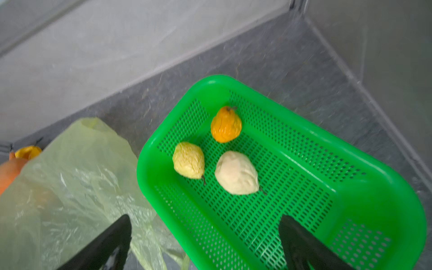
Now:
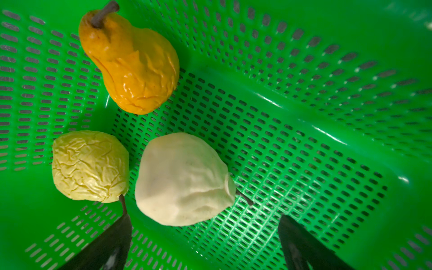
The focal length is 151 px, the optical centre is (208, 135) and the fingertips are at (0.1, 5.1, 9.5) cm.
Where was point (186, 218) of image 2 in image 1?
[239, 190]
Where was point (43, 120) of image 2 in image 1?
[179, 133]
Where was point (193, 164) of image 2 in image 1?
[245, 167]
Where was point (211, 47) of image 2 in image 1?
[257, 124]
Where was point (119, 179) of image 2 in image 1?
[203, 167]
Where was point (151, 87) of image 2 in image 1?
[232, 132]
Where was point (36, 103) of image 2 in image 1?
[182, 126]
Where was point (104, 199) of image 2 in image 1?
[196, 174]
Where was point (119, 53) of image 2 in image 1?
[229, 118]
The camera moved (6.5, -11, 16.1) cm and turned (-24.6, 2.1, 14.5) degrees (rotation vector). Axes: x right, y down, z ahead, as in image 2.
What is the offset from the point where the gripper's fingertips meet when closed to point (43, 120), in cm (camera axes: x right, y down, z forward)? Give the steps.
Same point in image 1: (179, 133)
Lens distortion: small
With the camera's turn undone = (179, 133) rotated by (24.6, -2.1, -14.5) degrees = (162, 73)
Shift in x = 162 - 43 = 119 px
Pixels from centre = 162 - 208 = -46 px
Depth = (focal length × move right - pixels from centre × move ahead) / shift = (151 × 6.5 - (-46) × 16.1) / 119 = (981.5 - (-740.6)) / 119 = 1722.1 / 119 = 14.5 cm
Right of the camera = (x - centre x) × depth / focal length = (43 - 208) × 14.5 / 151 = -15.8 cm
Down from the camera = (y - centre y) × depth / focal length = (120 - 135) × 14.5 / 151 = -1.4 cm
Offset = (right, down, depth) - fingertips = (-15.8, -1.4, 14.5) - (0.1, 5.1, 9.5) = (-15.9, -6.5, 5.0) cm
Between the fingers? no
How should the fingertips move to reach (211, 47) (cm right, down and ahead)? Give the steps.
Same point in image 1: (257, 124)
Lens distortion: small
With the camera's turn undone = (257, 124) rotated by (24.6, -2.1, -14.5) degrees = (244, 39)
Shift in x = 244 - 211 = 33 px
Pixels from centre = 244 - 208 = 36 px
Depth = (focal length × move right - pixels from centre × move ahead) / shift = (151 × 6.5 - 36 × 16.1) / 33 = (981.5 - 579.6) / 33 = 401.9 / 33 = 12.2 cm
Right of the camera ≈ 0.3 cm
Down from the camera ≈ -6.6 cm
Offset = (right, down, depth) - fingertips = (0.3, -6.6, 12.2) - (0.1, 5.1, 9.5) = (0.2, -11.7, 2.7) cm
Between the fingers? no
